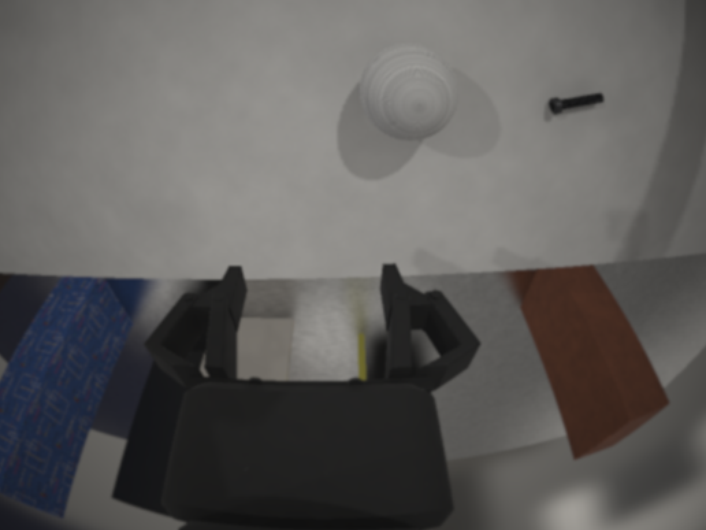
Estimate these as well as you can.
what depth is the spot at [412, 99] at
Tell me briefly.
=> 15.1 cm, roughly.
Quick one: the spot at [80, 44] nearer the lens than the spot at [443, 288]?
=> yes
What is the distance between the camera and the bolt at [573, 102]? Answer in a sentence.
=> I'd estimate 19.0 cm.
Tell me which of the spot at [214, 100] and the spot at [155, 469] sits nearer to the lens. Answer in a sentence.
=> The spot at [214, 100] is closest.
